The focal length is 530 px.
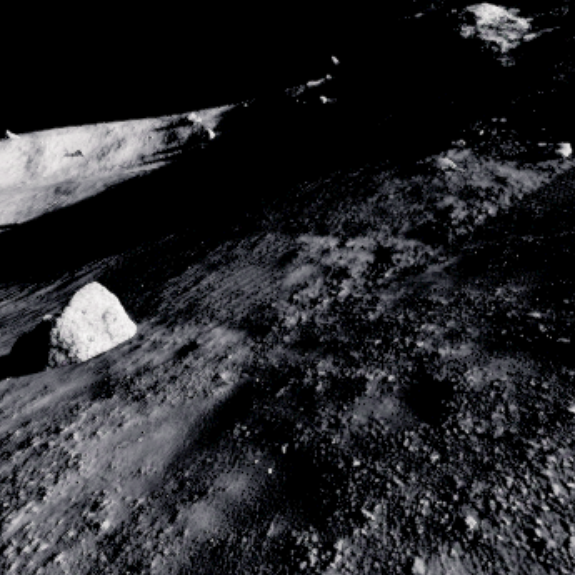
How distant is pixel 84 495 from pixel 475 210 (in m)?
8.70

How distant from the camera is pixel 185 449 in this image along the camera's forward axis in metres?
4.61

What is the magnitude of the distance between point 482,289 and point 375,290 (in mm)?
1790

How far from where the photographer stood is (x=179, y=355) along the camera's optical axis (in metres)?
7.19

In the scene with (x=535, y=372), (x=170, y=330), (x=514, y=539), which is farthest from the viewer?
(x=170, y=330)

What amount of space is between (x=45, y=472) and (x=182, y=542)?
2.08m

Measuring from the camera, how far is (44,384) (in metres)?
7.55

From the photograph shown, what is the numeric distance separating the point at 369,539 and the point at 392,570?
270mm

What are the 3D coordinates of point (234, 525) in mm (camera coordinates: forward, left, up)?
(3329, 330, -1482)

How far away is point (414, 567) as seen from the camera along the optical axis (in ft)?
8.29

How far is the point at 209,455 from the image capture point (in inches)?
171

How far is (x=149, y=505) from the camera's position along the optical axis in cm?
392

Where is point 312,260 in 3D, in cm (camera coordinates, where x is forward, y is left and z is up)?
(993, -47, 50)

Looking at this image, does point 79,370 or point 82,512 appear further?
point 79,370

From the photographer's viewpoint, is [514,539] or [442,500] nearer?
[514,539]

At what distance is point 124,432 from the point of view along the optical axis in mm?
5211

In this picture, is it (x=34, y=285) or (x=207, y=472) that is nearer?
(x=207, y=472)

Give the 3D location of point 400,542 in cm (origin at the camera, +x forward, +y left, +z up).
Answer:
(271, -58, -129)

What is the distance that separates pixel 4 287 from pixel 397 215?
739 inches

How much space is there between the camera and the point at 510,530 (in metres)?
2.56

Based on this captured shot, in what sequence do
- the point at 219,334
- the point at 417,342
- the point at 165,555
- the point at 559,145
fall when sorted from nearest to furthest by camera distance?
the point at 165,555 → the point at 417,342 → the point at 219,334 → the point at 559,145

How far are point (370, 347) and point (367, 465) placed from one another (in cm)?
206

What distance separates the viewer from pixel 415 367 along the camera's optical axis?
4606mm
